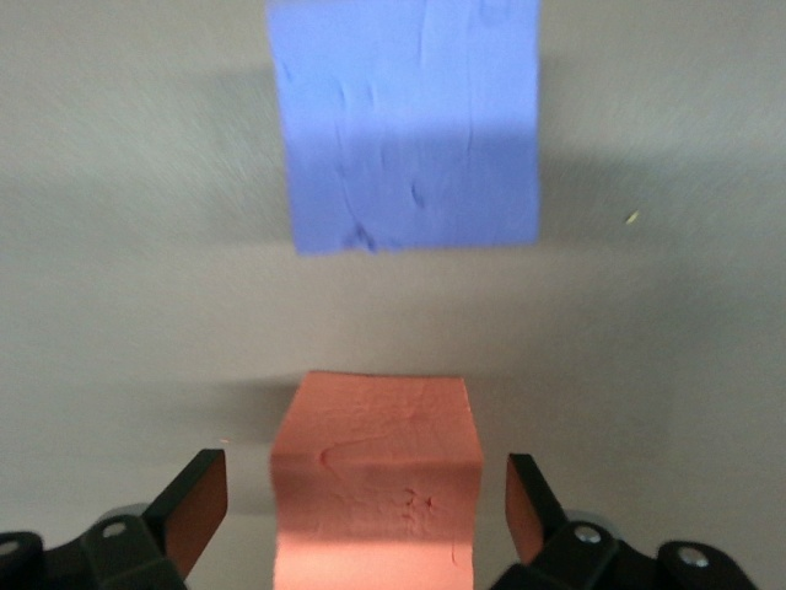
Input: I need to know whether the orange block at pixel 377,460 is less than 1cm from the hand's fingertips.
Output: No.
